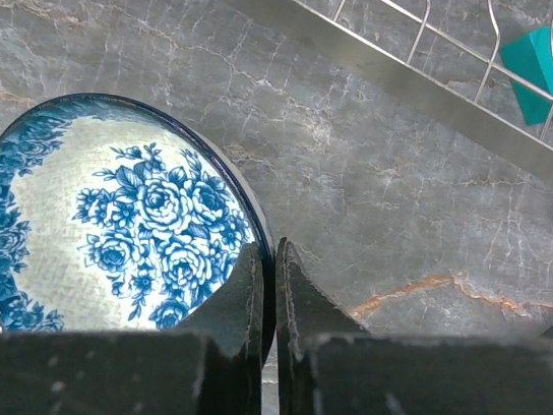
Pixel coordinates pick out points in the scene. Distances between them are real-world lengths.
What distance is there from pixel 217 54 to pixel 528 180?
196mm

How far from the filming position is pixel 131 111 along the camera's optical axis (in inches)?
5.48

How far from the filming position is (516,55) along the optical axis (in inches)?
9.79

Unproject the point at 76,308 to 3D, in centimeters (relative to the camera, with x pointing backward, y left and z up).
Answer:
(-18.0, 8.2, -4.2)

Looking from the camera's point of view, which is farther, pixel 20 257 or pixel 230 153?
pixel 230 153

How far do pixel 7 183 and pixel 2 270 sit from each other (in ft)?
0.114

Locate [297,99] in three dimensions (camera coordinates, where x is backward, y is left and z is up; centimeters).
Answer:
(-23.8, -1.1, 5.9)

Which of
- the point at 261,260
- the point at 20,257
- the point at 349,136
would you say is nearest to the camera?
the point at 261,260

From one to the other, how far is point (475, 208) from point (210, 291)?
16.6 cm

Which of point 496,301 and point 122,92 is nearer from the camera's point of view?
point 122,92

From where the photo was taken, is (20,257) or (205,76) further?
(205,76)

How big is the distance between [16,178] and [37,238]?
0.027 meters

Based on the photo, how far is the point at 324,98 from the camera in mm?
241

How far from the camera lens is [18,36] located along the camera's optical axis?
21.5cm

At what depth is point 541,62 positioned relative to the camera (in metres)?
0.234

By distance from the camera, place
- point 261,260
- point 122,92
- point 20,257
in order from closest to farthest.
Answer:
1. point 261,260
2. point 20,257
3. point 122,92

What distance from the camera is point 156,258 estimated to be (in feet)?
0.600

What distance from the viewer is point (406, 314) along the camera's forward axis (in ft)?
0.812

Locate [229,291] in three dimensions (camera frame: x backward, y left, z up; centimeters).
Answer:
(-10.0, 1.1, -1.9)

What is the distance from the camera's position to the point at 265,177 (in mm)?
235

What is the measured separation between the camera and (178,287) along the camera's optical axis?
18.3 centimetres

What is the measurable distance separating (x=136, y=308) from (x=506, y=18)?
0.263 metres
